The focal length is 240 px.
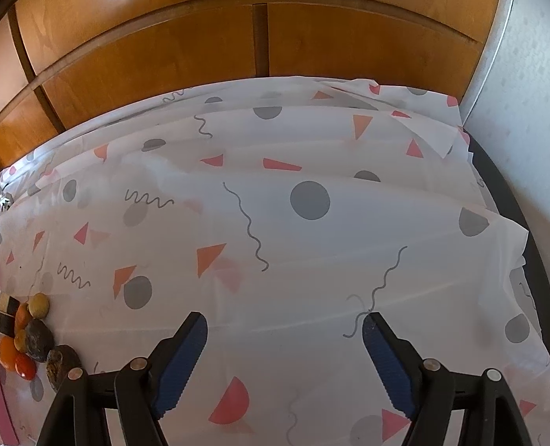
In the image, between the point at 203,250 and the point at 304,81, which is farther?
the point at 304,81

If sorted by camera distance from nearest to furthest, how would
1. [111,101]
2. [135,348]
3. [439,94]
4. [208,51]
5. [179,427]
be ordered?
1. [179,427]
2. [135,348]
3. [439,94]
4. [208,51]
5. [111,101]

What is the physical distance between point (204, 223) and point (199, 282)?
0.06m

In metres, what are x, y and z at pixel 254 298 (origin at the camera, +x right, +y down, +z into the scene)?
(-0.016, 0.055, 0.170)

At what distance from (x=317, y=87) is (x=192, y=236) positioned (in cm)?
26.2

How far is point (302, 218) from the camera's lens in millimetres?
191

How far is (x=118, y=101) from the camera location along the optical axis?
0.30m

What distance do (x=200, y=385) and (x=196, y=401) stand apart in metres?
0.01

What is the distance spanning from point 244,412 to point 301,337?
6.9cm

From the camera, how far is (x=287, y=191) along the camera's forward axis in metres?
0.19

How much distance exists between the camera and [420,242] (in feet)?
0.54

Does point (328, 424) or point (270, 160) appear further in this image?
point (270, 160)

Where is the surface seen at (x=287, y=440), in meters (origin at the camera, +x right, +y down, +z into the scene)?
(0.007, 0.145, 0.113)

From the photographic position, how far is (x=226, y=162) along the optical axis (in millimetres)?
232

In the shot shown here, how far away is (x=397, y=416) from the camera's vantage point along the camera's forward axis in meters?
0.12

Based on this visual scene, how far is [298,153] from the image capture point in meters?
0.24

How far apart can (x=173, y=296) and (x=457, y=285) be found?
0.24m

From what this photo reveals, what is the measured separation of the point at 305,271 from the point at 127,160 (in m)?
0.24

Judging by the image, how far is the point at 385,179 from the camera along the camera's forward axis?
23.2 cm

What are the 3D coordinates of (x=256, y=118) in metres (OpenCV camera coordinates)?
(-0.020, -0.111, 0.240)

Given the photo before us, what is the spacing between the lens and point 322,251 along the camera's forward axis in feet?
0.61

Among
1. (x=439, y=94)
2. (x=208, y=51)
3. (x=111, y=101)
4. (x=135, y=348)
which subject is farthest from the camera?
(x=111, y=101)
